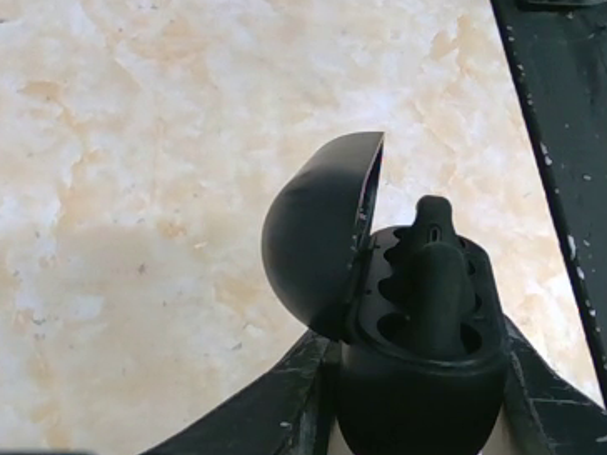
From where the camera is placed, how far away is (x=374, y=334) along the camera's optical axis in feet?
0.306

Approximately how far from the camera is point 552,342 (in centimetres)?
35.6

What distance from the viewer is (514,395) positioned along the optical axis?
9.5 centimetres

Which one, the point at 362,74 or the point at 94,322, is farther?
the point at 362,74

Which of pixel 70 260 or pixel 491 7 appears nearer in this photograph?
pixel 70 260

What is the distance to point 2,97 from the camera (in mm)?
412

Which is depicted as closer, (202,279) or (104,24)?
(202,279)

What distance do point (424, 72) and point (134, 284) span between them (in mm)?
218

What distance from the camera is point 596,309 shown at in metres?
0.367

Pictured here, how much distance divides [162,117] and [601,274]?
0.842 feet

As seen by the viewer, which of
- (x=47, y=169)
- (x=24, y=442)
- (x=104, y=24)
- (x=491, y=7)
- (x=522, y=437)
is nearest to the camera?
(x=522, y=437)

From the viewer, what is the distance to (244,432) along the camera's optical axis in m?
0.086

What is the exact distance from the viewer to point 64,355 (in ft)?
1.110

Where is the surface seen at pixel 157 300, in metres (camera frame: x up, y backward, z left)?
(-0.035, -0.355, 0.067)

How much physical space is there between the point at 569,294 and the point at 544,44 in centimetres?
18.8

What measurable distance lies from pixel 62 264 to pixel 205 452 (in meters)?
0.301

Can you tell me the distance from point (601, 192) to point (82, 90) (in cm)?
30.0

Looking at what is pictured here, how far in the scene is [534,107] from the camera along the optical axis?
1.443 ft

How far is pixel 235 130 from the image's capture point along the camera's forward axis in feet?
1.354

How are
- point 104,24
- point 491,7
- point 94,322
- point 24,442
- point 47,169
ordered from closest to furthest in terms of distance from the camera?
1. point 24,442
2. point 94,322
3. point 47,169
4. point 104,24
5. point 491,7

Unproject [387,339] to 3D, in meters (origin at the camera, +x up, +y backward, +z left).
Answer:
(-0.015, -0.095, -0.011)

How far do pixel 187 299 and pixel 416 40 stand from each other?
227 mm

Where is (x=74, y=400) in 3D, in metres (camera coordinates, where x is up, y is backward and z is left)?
(-0.075, -0.328, 0.097)
